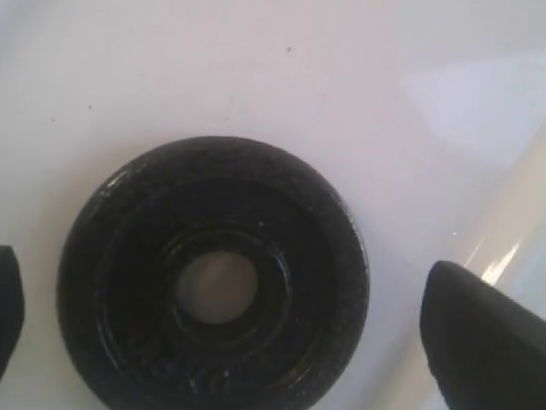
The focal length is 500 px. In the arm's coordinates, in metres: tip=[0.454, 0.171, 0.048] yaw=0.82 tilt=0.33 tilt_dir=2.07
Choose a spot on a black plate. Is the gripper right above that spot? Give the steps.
Black plate: pixel (213, 288)
Where the gripper would land: (220, 284)
Gap right in the picture ~ -0.001 m
Gap up in the picture ~ -0.001 m
Picture right, in the arm's axes = (cos(yaw), sin(yaw)) = (cos(0.82), sin(0.82)) = (0.682, 0.731)
Picture up, in the arm's axes = (-sin(yaw), cos(yaw)) = (-0.731, 0.682)
Move = gap right * picture right + gap up * picture up = -0.001 * (0.682, 0.731) + (-0.001) * (-0.731, 0.682) = (0.000, -0.001) m
Target = tip + move = (0.454, 0.171) + (0.000, -0.001) = (0.454, 0.170) m
Length of the move = sqrt(0.000**2 + (-0.001)**2) = 0.001 m
Lined up (within 0.02 m)? 0.001 < 0.02, so yes
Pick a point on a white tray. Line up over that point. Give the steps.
White tray: pixel (398, 52)
Where the gripper would land: (220, 284)
Gap right in the picture ~ 0.055 m
Gap up in the picture ~ 0.072 m
Picture right, in the arm's axes = (cos(yaw), sin(yaw)) = (cos(0.82), sin(0.82)) = (0.682, 0.731)
Picture up, in the arm's axes = (-sin(yaw), cos(yaw)) = (-0.731, 0.682)
Move = gap right * picture right + gap up * picture up = 0.055 * (0.682, 0.731) + 0.072 * (-0.731, 0.682) = (-0.015, 0.089) m
Target = tip + move = (0.454, 0.171) + (-0.015, 0.089) = (0.439, 0.260) m
Length of the move = sqrt((-0.015)**2 + 0.089**2) = 0.090 m
Lined up before the move (within 0.02 m)? 0.090 >= 0.02, so no
